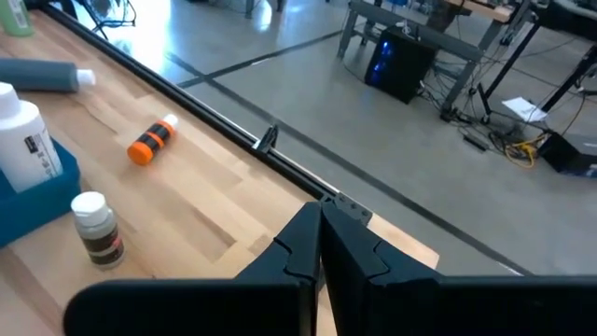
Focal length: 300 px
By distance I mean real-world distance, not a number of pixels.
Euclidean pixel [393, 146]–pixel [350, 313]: 225 cm
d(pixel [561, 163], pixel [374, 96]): 159 cm
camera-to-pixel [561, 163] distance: 242 cm
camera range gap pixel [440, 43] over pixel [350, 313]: 245 cm
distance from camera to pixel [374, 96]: 272 cm
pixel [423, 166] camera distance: 210 cm
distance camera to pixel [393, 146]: 221 cm
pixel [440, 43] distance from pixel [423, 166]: 115 cm
